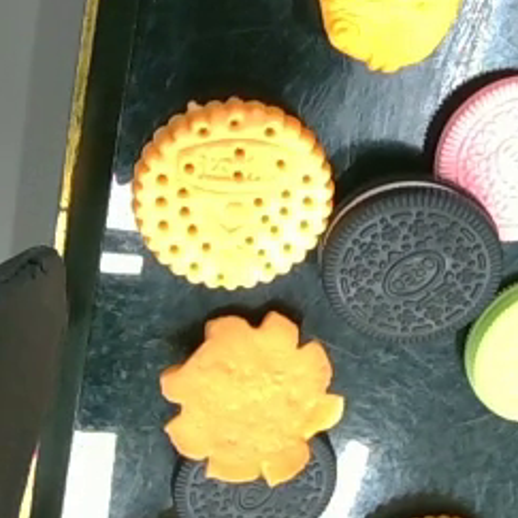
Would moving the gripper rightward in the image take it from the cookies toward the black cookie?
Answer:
Yes.
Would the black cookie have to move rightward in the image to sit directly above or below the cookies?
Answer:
No.
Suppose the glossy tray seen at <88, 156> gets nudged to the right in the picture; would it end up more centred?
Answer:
Yes.
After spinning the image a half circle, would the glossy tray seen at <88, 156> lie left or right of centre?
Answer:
Right.
